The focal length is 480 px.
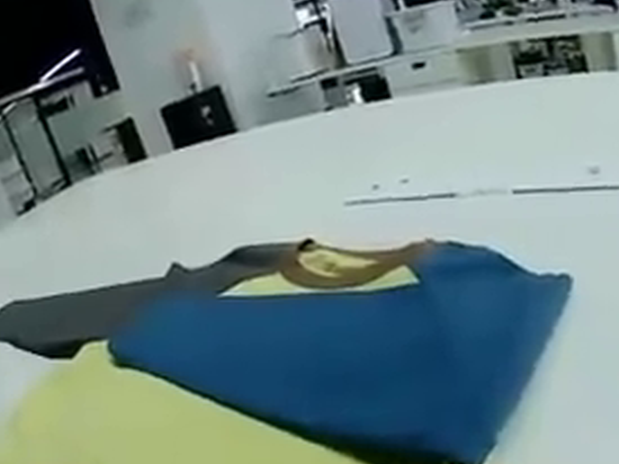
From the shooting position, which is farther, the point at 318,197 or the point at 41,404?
the point at 318,197

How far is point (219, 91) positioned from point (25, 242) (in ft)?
6.264

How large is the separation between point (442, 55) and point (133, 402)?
7.244 ft

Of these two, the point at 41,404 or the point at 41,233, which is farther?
the point at 41,233

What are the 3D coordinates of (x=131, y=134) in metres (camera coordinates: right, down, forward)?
(-1.337, -0.752, 3.368)

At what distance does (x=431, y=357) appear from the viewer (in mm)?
235

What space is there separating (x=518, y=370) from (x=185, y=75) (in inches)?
115.63

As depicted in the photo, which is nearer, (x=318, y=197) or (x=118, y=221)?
(x=318, y=197)

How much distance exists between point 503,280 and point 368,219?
0.191m

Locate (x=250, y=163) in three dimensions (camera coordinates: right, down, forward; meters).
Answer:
(-0.107, -0.126, 0.864)

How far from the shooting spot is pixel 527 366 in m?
0.206

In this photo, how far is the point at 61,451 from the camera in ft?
0.819

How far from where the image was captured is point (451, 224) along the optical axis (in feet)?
1.265

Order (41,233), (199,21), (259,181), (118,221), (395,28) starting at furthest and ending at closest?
(199,21), (395,28), (41,233), (118,221), (259,181)

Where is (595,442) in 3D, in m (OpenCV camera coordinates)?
(0.118, 0.085, 0.156)

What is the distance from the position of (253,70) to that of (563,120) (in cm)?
254.7

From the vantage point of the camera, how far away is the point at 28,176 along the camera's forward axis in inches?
212.78

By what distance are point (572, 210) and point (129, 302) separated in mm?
407

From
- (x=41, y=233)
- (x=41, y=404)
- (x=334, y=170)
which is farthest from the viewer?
(x=41, y=233)

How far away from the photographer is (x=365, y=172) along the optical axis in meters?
0.597

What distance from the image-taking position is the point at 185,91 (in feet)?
9.358

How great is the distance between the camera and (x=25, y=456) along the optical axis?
25.2 centimetres

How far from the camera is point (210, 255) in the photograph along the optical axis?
0.493 meters
